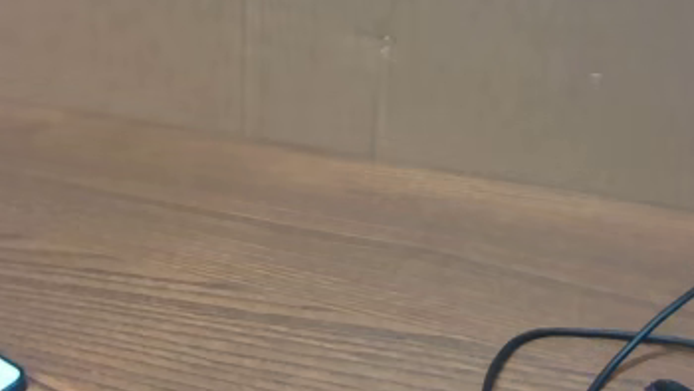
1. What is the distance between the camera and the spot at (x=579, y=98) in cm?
Maybe 58 centimeters.
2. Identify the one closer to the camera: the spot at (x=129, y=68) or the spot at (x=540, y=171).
The spot at (x=540, y=171) is closer.
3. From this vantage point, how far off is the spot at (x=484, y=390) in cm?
Roughly 37 centimeters.
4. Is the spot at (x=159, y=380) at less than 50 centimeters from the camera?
yes
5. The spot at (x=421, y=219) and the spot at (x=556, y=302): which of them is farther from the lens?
It's the spot at (x=421, y=219).
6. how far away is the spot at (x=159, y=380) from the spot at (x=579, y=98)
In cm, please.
Around 43 centimeters.
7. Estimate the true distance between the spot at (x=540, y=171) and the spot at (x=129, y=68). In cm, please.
Approximately 45 centimeters.
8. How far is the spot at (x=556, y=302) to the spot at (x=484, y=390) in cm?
roughly 11 centimeters
